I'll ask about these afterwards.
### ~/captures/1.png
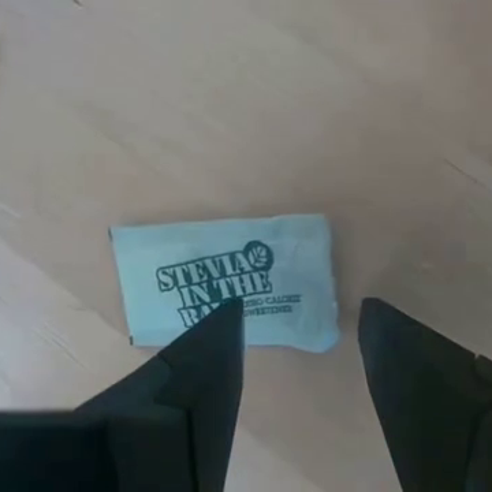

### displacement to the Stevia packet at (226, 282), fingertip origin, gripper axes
Left 2.2cm, up 0.8cm and forward 0.7cm

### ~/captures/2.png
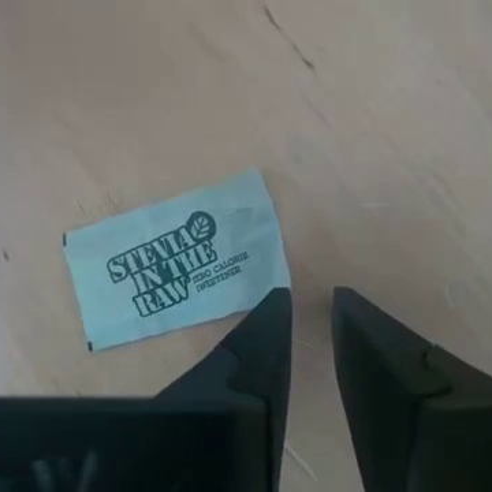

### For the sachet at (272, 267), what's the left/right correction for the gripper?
Left 1.0cm

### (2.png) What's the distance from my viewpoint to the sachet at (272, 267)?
About 11.0cm

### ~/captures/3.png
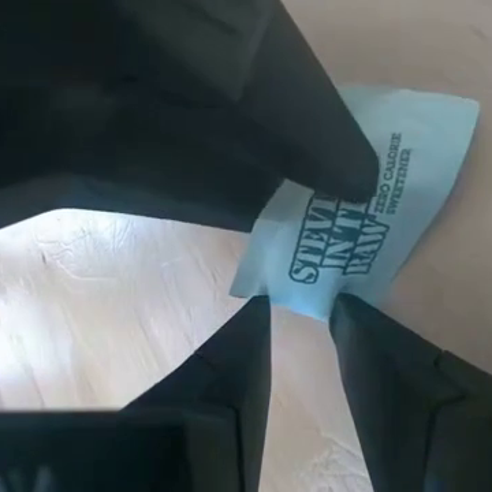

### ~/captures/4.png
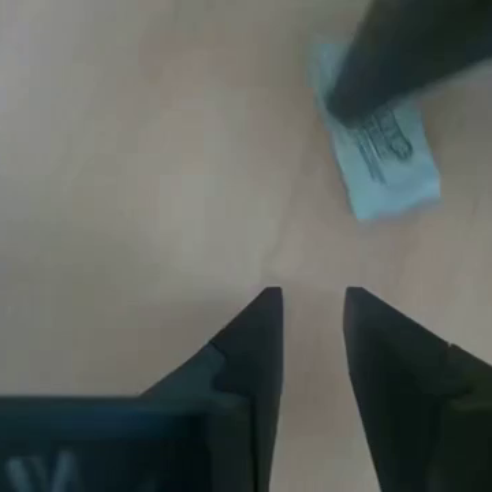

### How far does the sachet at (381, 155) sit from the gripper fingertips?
About 7.3cm

